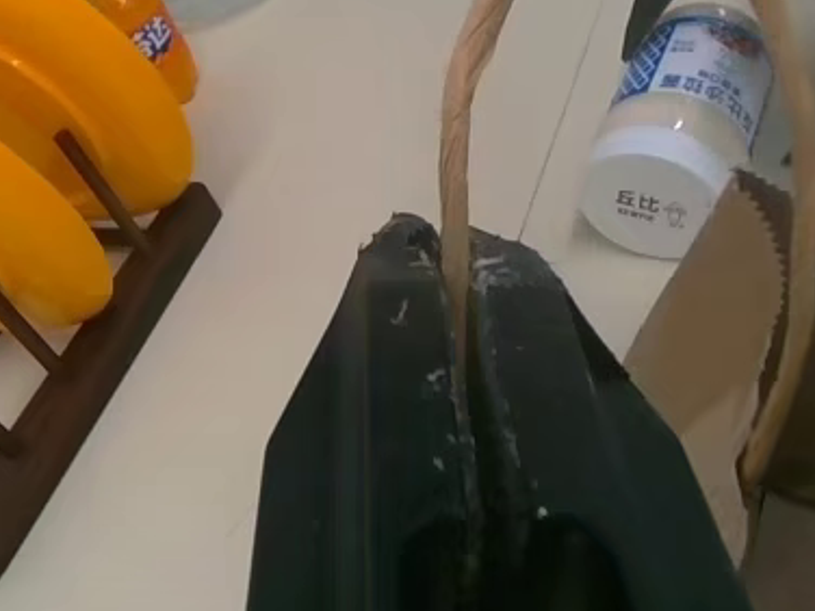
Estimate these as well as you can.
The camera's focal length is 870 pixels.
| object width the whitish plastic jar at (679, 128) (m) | 0.052 |
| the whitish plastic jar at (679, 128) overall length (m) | 0.102 |
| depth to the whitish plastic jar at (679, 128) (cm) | 30.7 |
